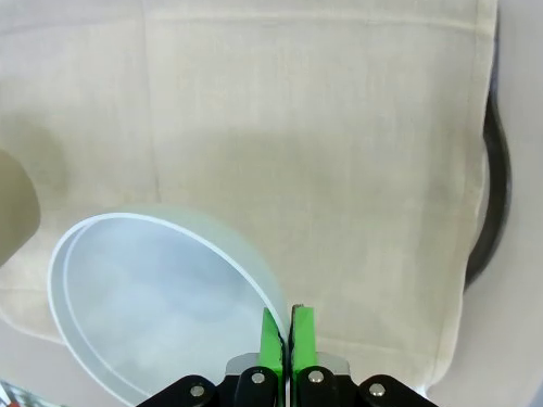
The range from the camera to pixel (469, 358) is eleven inches.
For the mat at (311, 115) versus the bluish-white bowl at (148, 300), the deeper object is the mat.
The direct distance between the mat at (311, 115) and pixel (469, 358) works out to nine inches.
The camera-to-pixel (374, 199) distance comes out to nine inches.
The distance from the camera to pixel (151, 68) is nine inches.
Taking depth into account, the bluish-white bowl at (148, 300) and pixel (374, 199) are five inches apart.
